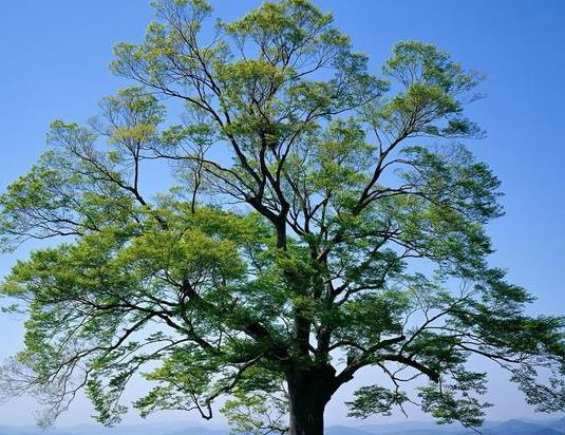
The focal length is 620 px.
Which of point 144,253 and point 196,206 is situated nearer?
point 144,253

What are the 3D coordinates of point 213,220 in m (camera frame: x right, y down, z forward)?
(-1.72, 0.07, 15.54)

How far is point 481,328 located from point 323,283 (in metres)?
4.65

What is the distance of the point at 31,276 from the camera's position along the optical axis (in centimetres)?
1429

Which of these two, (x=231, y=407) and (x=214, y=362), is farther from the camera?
(x=231, y=407)

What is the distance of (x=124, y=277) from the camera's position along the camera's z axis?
14045mm

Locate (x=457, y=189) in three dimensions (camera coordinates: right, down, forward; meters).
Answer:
(4.87, -0.78, 17.30)

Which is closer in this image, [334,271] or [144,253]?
[144,253]

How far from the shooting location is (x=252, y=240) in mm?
16304

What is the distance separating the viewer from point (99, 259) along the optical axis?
14.5 meters

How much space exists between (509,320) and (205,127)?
391 inches

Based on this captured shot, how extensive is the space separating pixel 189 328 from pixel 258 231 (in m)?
3.63

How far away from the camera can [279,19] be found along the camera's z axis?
1712 centimetres

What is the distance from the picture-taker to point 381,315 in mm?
15985

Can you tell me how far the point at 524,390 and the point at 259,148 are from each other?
396 inches

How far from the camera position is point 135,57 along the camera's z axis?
17.9 metres

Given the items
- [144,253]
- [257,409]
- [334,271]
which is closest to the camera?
[144,253]

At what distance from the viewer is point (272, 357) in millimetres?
16599

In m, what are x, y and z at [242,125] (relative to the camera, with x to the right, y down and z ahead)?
(-1.11, -2.55, 17.17)

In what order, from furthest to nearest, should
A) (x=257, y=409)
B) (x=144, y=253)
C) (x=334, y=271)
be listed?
(x=257, y=409) → (x=334, y=271) → (x=144, y=253)

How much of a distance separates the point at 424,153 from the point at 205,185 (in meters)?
6.83

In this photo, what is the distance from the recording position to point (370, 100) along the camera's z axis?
724 inches

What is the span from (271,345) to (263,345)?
407 millimetres
